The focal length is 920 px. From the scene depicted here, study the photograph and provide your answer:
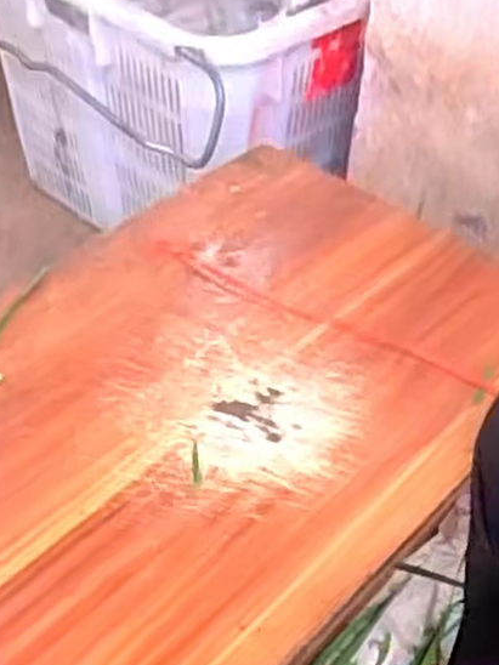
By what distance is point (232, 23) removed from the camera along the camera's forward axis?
109.8 cm

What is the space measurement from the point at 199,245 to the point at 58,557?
33.3 cm

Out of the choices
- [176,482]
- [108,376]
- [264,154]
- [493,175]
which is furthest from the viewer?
[493,175]

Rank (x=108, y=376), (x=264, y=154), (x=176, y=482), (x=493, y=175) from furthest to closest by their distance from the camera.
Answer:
(x=493, y=175)
(x=264, y=154)
(x=108, y=376)
(x=176, y=482)

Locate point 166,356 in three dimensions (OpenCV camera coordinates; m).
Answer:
(-0.063, 0.020, 0.719)

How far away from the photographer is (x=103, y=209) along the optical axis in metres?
1.274

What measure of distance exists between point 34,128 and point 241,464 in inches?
29.59

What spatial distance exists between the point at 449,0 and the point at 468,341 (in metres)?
0.390

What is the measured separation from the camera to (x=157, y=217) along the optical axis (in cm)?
84.6

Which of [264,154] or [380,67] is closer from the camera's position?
[264,154]

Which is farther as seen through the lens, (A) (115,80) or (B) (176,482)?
(A) (115,80)

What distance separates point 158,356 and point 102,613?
229mm

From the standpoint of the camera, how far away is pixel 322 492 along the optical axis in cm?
62.2

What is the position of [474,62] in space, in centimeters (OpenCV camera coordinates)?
(22.6, -26.4, 98.4)

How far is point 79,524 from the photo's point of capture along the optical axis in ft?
1.951

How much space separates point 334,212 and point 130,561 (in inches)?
16.54

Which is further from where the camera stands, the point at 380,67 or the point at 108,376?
the point at 380,67

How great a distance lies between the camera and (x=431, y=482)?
0.633m

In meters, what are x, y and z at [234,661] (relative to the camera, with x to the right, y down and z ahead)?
(-0.009, 0.192, 0.518)

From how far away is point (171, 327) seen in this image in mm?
743

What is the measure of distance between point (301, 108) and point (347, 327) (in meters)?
0.409

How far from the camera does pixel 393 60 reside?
1029mm

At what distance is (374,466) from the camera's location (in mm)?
642
